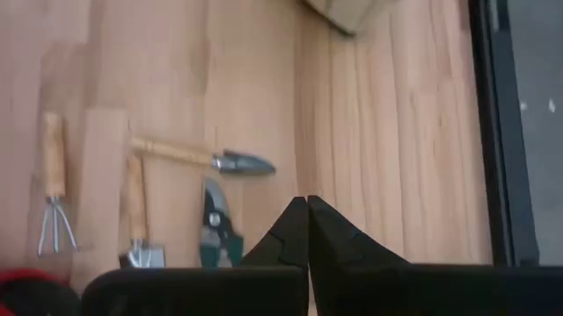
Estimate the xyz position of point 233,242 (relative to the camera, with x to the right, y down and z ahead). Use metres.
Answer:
(-0.052, 0.096, 0.329)

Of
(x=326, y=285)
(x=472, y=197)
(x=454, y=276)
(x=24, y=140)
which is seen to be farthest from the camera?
(x=472, y=197)

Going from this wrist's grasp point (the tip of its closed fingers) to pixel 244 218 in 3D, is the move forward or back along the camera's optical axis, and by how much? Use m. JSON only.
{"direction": "forward", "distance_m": 0.233}

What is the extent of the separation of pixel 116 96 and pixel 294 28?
24.1 cm

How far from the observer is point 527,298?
0.115 ft

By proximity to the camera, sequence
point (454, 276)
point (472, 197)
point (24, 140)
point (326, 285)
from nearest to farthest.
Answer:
point (454, 276), point (326, 285), point (24, 140), point (472, 197)

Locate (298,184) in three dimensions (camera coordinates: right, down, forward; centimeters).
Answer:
(2.5, 3.2, 35.8)

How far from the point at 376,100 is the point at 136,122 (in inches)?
12.15

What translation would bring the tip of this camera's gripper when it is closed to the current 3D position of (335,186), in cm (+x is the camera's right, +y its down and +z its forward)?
(6.2, 1.6, 25.7)

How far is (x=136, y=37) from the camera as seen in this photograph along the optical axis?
34.7 centimetres

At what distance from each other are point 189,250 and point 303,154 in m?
0.179

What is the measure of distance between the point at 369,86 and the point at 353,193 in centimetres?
14.9

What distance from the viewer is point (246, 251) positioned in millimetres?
338

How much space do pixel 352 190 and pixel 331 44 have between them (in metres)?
0.200

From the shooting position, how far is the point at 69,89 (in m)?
0.327

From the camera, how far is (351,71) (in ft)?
1.275

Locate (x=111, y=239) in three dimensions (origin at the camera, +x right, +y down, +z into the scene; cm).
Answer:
(-18.7, 8.9, 31.5)

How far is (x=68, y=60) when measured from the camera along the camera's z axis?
331 mm

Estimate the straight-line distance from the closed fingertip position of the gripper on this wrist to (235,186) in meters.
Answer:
0.244

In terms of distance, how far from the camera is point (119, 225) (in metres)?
0.318

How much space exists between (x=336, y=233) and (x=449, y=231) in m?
0.387

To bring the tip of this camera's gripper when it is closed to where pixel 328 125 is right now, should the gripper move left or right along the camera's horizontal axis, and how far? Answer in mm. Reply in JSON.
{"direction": "right", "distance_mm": 54}

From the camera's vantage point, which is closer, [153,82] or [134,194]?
[134,194]

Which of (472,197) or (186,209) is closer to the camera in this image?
(186,209)

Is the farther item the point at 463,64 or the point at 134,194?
the point at 463,64

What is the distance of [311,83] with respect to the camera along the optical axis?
1.236 feet

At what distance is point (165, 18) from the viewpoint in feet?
1.168
